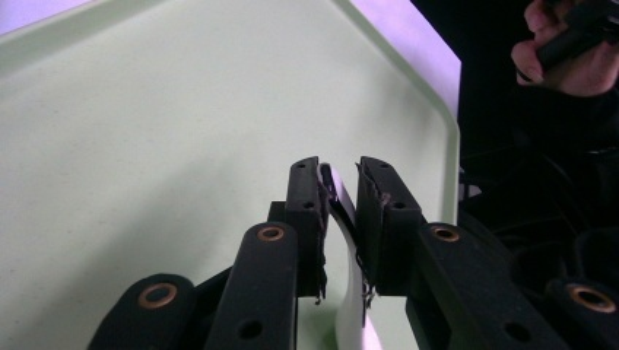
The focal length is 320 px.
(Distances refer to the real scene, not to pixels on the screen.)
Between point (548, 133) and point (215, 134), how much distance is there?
1.286 feet

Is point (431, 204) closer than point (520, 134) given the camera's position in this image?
Yes

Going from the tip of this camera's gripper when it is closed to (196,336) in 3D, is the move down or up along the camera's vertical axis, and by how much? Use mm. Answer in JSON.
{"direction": "down", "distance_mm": 21}

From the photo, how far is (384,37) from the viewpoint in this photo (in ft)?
1.09

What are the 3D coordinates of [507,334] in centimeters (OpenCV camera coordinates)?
(2.9, 2.3, 4.6)

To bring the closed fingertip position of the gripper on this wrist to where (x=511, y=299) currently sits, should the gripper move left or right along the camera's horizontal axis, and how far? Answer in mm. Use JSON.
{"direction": "right", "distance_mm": 24}

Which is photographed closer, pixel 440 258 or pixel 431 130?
pixel 440 258

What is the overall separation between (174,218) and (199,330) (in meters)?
0.09

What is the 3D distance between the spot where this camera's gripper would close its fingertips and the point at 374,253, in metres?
0.04

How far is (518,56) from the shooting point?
324mm

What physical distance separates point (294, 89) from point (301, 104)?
0.01 meters

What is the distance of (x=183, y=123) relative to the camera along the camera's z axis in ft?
0.53

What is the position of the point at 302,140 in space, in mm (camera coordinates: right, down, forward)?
(-4, -23, 209)

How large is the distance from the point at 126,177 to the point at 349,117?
6.60 inches

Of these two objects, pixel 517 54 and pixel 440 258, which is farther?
pixel 517 54

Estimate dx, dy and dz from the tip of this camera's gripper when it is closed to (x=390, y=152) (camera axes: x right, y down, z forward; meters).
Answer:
(0.058, -0.027, 0.153)

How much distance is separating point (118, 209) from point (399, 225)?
111 millimetres

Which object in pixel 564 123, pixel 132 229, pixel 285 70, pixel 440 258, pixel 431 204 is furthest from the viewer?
pixel 564 123

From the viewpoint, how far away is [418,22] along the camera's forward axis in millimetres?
461

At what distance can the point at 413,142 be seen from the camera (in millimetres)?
297

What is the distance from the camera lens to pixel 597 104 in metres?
0.32

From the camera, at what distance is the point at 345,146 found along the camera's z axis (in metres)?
0.23

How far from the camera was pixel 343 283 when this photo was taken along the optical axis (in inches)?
7.03

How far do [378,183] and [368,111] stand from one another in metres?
0.20

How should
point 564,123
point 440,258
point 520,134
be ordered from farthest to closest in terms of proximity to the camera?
point 520,134 > point 564,123 > point 440,258

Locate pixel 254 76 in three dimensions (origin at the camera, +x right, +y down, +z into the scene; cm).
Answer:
(-3.6, -6.4, 20.6)

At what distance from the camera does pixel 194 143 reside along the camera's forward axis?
0.525 ft
